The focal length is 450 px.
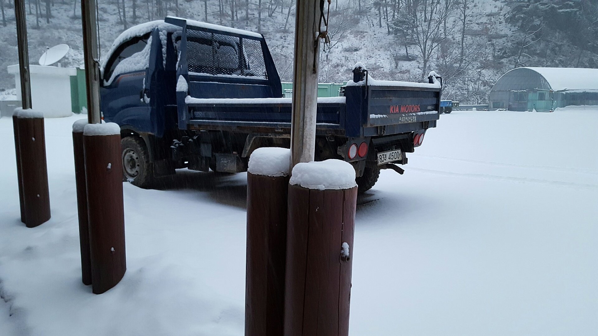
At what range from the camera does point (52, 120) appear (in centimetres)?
2127

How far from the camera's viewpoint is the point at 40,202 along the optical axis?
4309mm

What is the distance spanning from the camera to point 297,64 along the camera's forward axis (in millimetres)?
1755

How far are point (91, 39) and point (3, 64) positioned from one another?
1925 inches

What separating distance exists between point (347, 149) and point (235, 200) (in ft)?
6.86

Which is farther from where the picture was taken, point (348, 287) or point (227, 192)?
point (227, 192)

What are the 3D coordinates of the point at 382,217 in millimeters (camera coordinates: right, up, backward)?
(938, -561, -5020)

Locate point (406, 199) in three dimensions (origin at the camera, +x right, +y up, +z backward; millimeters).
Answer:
(1448, -421, -6023)

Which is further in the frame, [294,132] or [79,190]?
[79,190]

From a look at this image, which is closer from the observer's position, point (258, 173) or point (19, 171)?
point (258, 173)

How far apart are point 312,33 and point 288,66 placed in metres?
32.8

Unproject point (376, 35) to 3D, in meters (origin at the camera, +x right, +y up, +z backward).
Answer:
(7.28, 12.49, -42.28)

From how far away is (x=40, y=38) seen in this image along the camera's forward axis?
48500 millimetres

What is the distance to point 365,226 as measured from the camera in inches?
183

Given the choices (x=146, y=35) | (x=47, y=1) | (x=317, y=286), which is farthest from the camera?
(x=47, y=1)

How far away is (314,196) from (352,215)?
190 mm

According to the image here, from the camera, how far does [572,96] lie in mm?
33688

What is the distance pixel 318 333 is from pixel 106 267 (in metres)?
1.95

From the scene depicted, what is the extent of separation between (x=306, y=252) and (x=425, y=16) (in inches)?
1674

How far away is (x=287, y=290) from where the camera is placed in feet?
5.78

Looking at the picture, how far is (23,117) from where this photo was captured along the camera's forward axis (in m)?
4.44

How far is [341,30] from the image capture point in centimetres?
4038

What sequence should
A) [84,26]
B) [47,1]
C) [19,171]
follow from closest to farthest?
[84,26] → [19,171] → [47,1]
